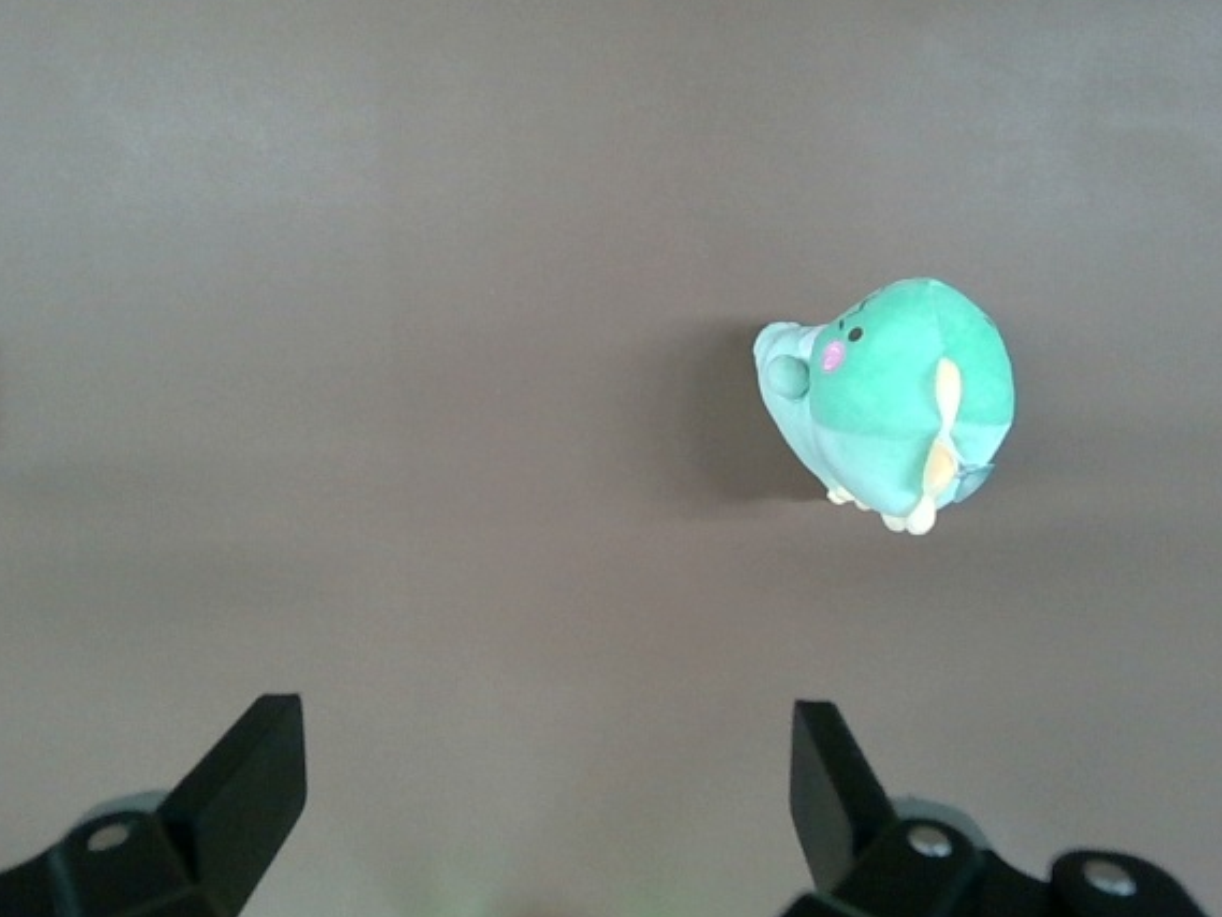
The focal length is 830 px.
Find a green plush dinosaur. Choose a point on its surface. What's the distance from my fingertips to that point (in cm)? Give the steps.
Where the fingertips would meet: pixel (556, 720), depth ~ 16.4 cm
Green plush dinosaur: pixel (898, 396), depth ~ 41.1 cm
Forward = object depth - fingertip depth = 41.1 - 16.4 = 24.7 cm
Right of the fingertips ~ 15.3 cm
Down from the fingertips ~ -7.0 cm
Straight-line distance = sqrt(forward**2 + right**2 + down**2) = sqrt(24.7**2 + 15.3**2 + (-7.0)**2) = 29.9 cm
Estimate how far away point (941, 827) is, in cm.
10.7
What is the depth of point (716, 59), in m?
0.54
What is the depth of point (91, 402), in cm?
58.7
